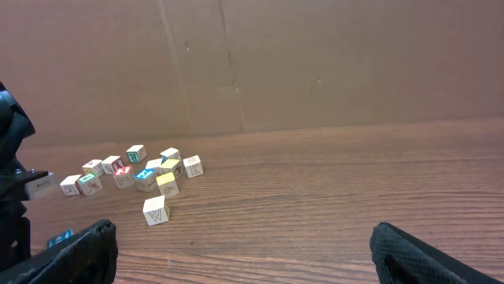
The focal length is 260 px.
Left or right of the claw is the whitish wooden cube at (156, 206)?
left
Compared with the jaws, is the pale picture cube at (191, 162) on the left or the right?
left
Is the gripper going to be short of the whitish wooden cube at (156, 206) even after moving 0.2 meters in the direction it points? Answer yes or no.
yes
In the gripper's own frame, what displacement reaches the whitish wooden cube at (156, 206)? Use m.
left: 0.142 meters; down: 0.178 meters; forward: 0.236 meters
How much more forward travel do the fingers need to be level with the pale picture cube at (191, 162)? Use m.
0.360 meters
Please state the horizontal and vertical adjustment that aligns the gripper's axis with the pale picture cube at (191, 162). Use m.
left: 0.115 meters; down: 0.171 meters
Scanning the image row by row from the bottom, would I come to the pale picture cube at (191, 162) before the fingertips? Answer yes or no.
no
